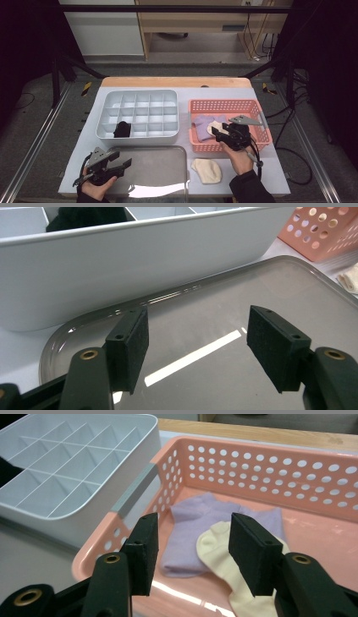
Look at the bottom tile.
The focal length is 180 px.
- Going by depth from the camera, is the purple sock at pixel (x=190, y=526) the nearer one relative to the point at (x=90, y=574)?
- No.
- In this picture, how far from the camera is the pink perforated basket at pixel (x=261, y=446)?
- About 21.1 cm.
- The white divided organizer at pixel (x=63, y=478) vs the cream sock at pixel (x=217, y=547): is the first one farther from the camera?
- Yes.
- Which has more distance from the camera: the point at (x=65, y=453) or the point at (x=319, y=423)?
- The point at (x=319, y=423).
